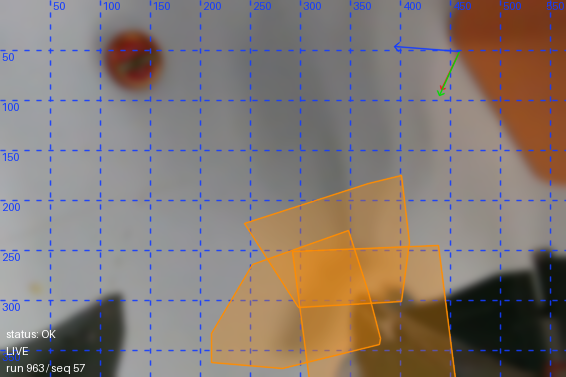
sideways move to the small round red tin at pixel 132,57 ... 2 in left
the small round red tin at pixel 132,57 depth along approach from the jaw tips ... 5 in
